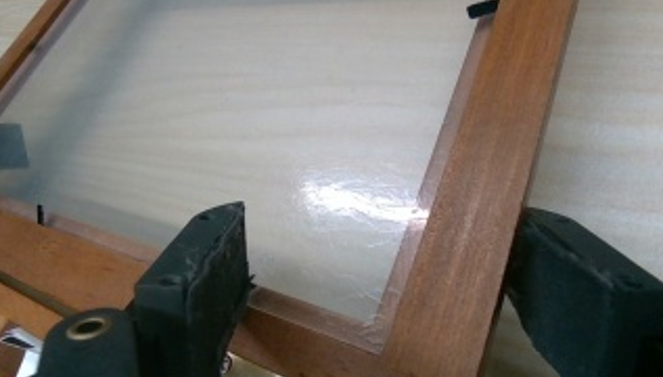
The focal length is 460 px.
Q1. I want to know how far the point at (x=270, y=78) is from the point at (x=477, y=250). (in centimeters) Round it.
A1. 15 cm

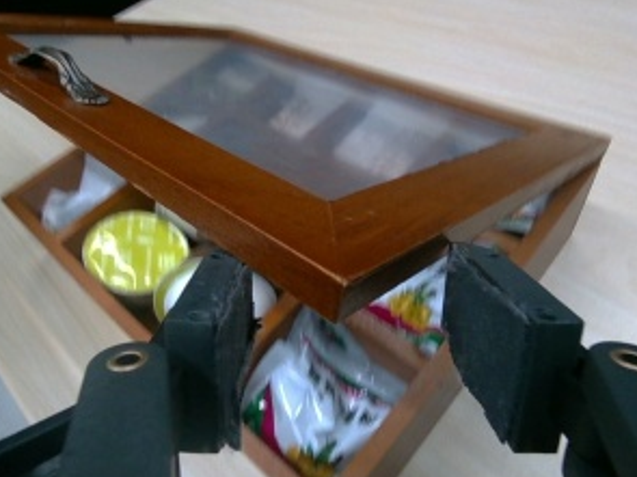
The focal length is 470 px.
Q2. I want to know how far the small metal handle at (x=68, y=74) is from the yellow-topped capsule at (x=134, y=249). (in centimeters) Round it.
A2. 10 cm

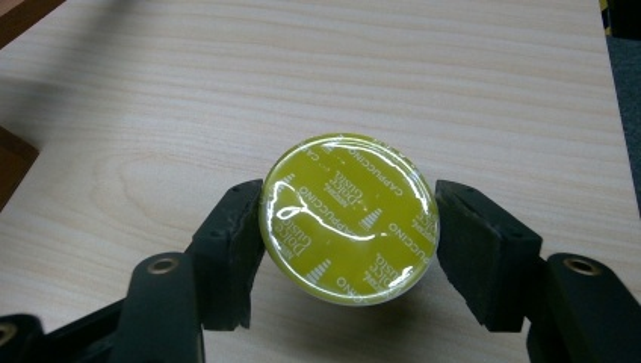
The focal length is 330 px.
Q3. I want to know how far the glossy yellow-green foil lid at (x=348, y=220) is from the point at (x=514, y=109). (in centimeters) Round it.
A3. 11 cm

